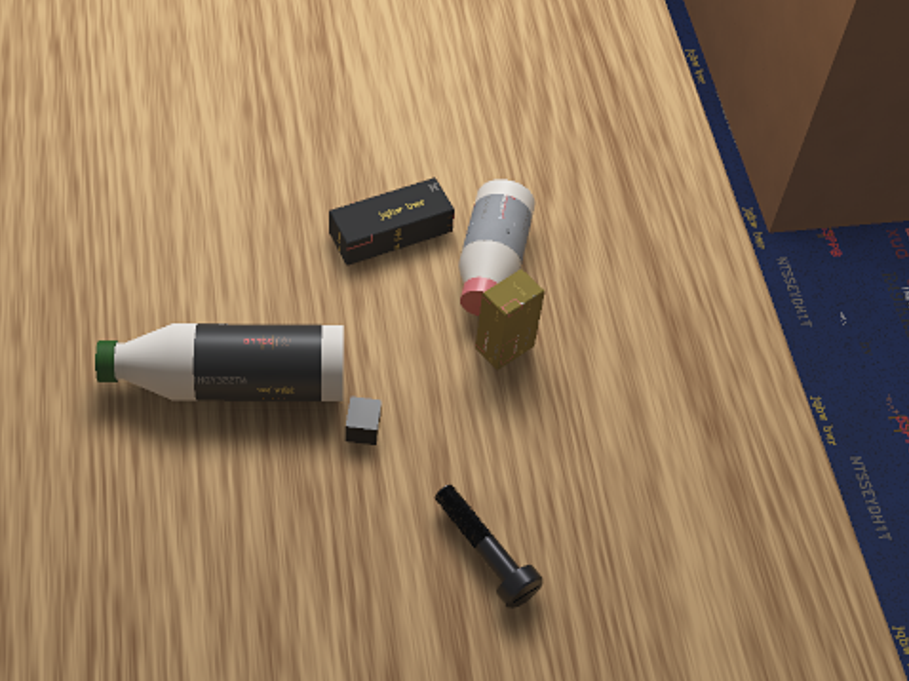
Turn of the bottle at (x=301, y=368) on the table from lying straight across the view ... 2°
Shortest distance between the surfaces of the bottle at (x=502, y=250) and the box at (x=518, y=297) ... 0.6 cm
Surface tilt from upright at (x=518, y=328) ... 0°
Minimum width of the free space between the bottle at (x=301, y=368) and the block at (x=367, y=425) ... 0.5 cm
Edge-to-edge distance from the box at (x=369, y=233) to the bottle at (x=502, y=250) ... 1.3 cm
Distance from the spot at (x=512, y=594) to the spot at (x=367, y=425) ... 16.0 cm
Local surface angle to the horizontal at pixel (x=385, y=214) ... 0°
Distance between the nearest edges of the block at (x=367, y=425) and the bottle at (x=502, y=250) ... 10.5 cm
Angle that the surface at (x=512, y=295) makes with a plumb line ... 89°
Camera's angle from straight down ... 36°
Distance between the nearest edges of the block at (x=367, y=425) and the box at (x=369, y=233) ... 13.3 cm
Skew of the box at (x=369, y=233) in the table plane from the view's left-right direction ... 25°
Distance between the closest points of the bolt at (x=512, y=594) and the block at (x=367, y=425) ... 6.3 cm
